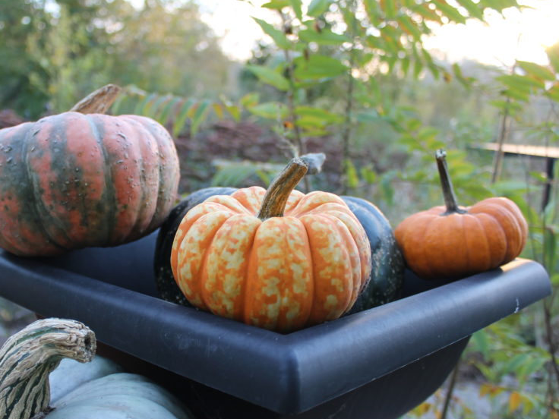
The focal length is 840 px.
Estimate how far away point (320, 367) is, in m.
0.461
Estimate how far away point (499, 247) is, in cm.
65.9
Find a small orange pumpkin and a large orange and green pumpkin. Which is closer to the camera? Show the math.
Small orange pumpkin: pixel (272, 255), depth ~ 51.6 cm
Large orange and green pumpkin: pixel (72, 181), depth ~ 61.1 cm
Depths: 51.6 < 61.1
Closer to the camera: small orange pumpkin
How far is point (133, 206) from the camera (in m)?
0.635
